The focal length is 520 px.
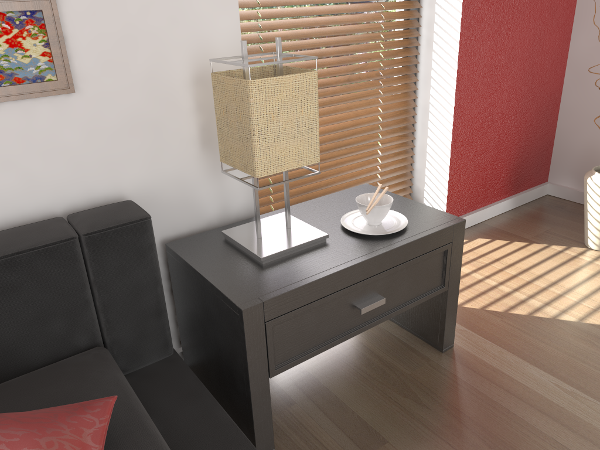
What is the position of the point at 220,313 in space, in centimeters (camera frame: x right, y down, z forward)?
(-18, 20, 115)

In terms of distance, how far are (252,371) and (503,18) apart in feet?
5.75

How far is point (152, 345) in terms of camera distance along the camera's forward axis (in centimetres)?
125

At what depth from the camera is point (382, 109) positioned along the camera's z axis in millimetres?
2099

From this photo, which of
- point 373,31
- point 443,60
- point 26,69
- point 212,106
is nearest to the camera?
point 26,69

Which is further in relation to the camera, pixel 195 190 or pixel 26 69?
pixel 195 190

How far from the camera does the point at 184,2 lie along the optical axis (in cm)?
123

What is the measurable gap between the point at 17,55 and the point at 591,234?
6.79ft

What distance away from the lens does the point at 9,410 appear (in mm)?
973

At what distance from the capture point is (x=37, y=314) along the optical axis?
3.49 ft

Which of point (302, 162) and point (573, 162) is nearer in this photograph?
point (302, 162)

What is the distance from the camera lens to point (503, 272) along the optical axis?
1983 mm

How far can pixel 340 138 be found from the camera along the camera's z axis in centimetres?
200

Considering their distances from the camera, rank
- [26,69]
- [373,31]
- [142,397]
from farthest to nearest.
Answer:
1. [373,31]
2. [142,397]
3. [26,69]

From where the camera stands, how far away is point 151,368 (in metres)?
1.26

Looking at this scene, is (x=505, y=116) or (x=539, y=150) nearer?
(x=505, y=116)

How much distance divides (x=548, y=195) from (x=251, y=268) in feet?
6.72

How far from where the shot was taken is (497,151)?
7.68 feet

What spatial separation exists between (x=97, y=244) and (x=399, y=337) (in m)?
0.97

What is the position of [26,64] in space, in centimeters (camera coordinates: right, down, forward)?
(-57, -33, 108)

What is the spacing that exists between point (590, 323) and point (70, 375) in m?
1.52

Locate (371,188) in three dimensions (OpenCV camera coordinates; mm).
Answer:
(227, -115, 1659)

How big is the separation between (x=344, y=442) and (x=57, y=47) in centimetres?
111
